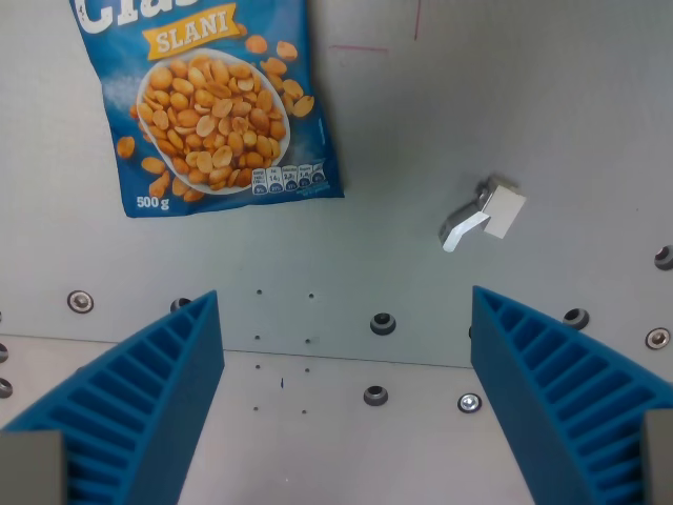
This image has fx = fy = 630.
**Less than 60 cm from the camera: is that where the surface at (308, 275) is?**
yes

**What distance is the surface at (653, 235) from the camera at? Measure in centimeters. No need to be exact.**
around 43 cm

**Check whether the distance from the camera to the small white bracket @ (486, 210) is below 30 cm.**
no

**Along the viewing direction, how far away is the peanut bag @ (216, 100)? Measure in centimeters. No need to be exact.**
around 36 cm

